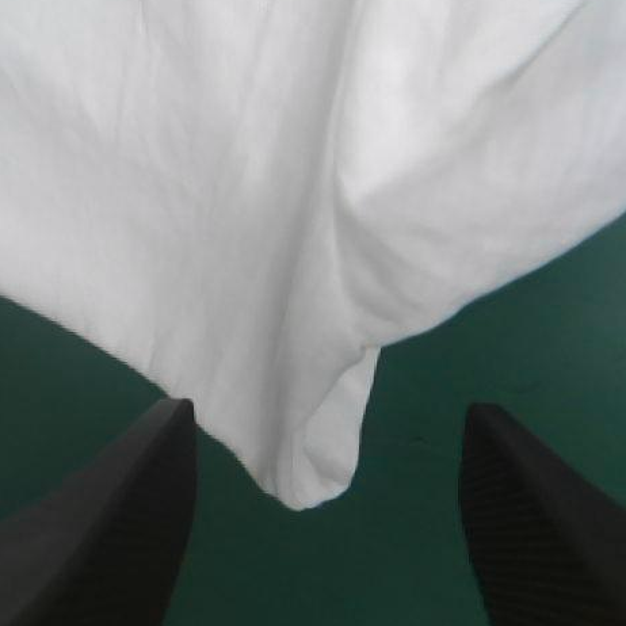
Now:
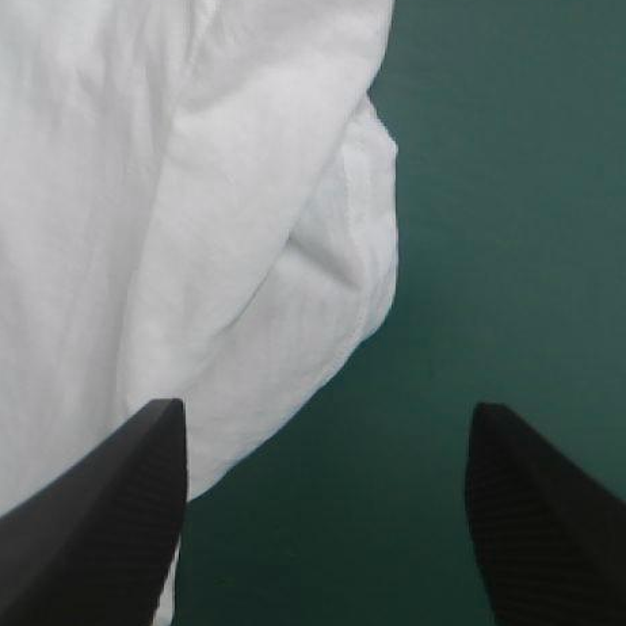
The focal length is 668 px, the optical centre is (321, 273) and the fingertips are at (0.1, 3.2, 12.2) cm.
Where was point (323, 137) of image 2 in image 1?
out of view
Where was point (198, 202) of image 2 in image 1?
out of view
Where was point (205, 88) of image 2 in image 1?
out of view
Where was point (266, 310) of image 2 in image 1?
[590, 47]
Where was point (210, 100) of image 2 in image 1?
out of view
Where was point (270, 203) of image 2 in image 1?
out of view
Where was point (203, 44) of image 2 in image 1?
out of view
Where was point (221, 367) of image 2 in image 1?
[498, 140]
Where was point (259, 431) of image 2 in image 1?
[527, 257]
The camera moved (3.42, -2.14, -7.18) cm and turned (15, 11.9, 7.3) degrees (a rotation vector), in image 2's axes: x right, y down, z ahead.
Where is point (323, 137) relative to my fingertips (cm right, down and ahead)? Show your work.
Match in image 1: out of view, so can't triangulate
Depth: about 19.8 cm
Right of the camera = (x - centre x) * depth / focal length = (323 - 321) * 19.8 / 668 = 0.1 cm
Down from the camera = (y - centre y) * depth / focal length = (137 - 273) * 19.8 / 668 = -4.0 cm
Offset = (right, down, depth) - fingertips = (0.1, -4.0, 19.8) - (0.1, 3.2, 12.2) = (0.0, -7.2, 7.6) cm
Would closing now pinch that exact spot? no
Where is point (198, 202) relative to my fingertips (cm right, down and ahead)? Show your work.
Match in image 1: out of view, so can't triangulate
Depth: about 20.1 cm
Right of the camera = (x - centre x) * depth / focal length = (198 - 321) * 20.1 / 668 = -3.7 cm
Down from the camera = (y - centre y) * depth / focal length = (202 - 273) * 20.1 / 668 = -2.1 cm
Offset = (right, down, depth) - fingertips = (-3.7, -2.1, 20.1) - (0.1, 3.2, 12.2) = (-3.8, -5.3, 7.9) cm
Would closing now pinch that exact spot? no
